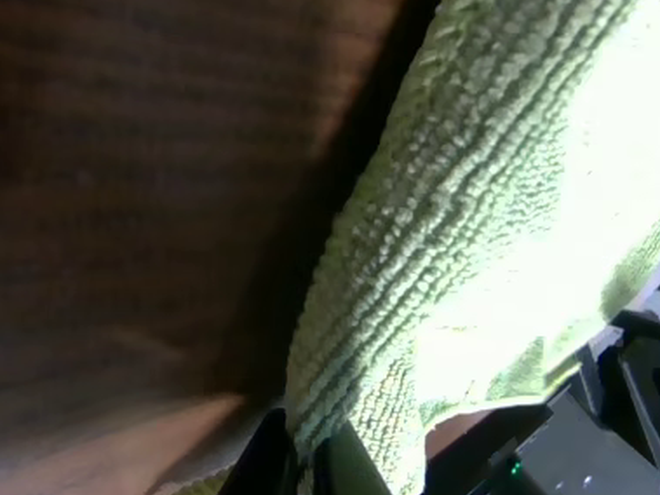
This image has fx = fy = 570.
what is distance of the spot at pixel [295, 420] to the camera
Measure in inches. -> 3.3 in.
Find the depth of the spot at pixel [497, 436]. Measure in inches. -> 17.4 in.
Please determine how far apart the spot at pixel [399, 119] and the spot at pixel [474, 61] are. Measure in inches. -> 0.5 in.
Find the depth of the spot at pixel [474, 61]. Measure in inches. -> 2.9 in.
